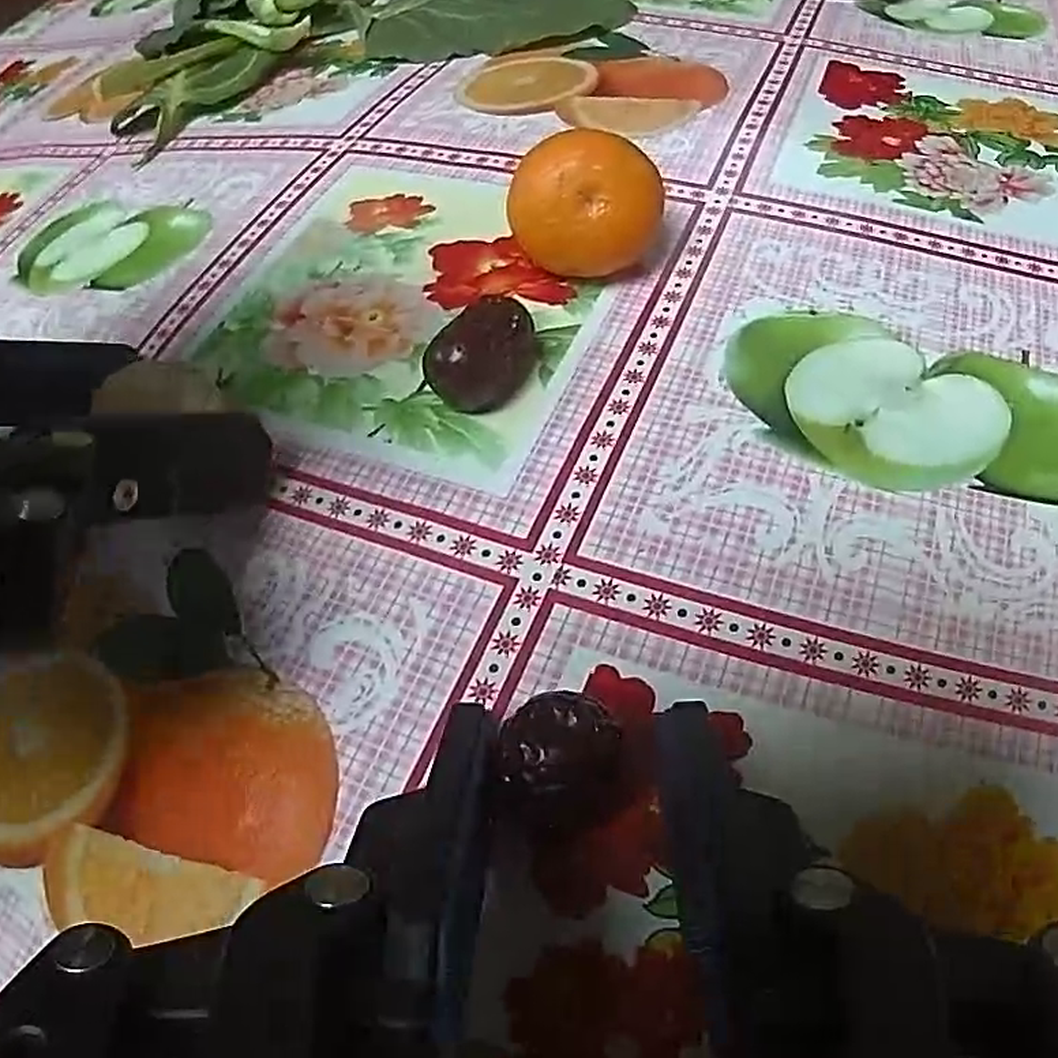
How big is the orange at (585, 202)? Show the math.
Real size ≈ 3.5 cm
Edge pixels: (507, 202), (663, 202)
Size in pixels = 663 - 507 = 156 px
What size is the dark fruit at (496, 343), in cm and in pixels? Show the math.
Real size ≈ 2.5 cm
Edge pixels: (442, 398), (528, 312)
Size in pixels = √((528 - 442)² + (398 - 312)²) = 122 px
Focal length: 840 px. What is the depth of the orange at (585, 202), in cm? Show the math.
Distance = focal length × real size / size in pixels = 840 × 3.5 / 156 = 18.8 cm
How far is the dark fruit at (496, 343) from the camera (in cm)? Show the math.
Distance = focal length × real size / size in pixels = 840 × 2.5 / 122 = 17.2 cm
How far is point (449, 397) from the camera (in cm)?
16.5
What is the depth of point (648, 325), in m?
0.184
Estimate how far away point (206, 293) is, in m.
0.205
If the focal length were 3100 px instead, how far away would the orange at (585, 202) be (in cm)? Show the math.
Distance = focal length × real size / size in pixels = 3100 × 3.5 / 156 = 69.6 cm
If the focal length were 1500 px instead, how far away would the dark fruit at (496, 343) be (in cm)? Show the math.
Distance = focal length × real size / size in pixels = 1500 × 2.5 / 122 = 30.7 cm
